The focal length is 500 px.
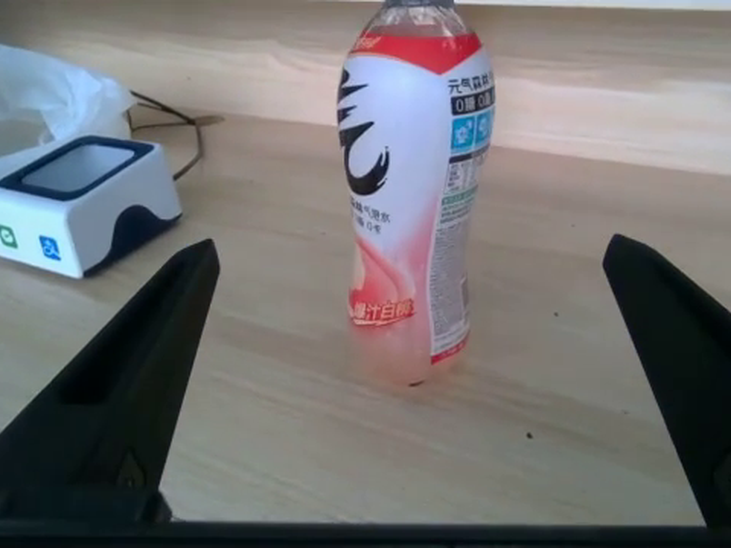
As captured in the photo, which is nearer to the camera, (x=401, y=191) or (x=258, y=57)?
(x=401, y=191)

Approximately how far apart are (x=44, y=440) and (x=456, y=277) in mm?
205

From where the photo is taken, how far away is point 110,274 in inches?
15.23

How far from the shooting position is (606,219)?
1.410ft

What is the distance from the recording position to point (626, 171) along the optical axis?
50.7 cm

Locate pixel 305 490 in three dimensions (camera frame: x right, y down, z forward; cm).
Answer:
(-2.8, 10.2, 23.5)

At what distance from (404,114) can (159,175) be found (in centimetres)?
29.8

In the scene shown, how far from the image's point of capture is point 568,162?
529mm

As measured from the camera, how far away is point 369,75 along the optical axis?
19.3cm

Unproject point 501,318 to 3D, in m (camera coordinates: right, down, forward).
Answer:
(0.090, 0.030, 0.332)

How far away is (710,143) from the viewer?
0.49 meters

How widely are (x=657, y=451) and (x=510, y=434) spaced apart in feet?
0.23

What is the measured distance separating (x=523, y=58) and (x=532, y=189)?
0.15 meters

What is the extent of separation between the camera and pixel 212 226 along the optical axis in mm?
448

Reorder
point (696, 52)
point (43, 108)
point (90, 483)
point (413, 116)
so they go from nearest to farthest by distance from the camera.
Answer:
point (90, 483), point (413, 116), point (696, 52), point (43, 108)

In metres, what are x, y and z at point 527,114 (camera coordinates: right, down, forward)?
(0.177, -0.174, 0.546)

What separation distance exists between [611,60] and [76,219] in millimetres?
495

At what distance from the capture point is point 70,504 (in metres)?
0.06

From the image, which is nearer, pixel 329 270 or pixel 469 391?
pixel 469 391

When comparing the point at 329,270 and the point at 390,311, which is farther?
the point at 329,270

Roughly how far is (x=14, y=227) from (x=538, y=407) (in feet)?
1.27

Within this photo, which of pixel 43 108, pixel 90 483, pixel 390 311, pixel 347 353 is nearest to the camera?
pixel 90 483

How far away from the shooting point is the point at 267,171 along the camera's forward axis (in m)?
0.55
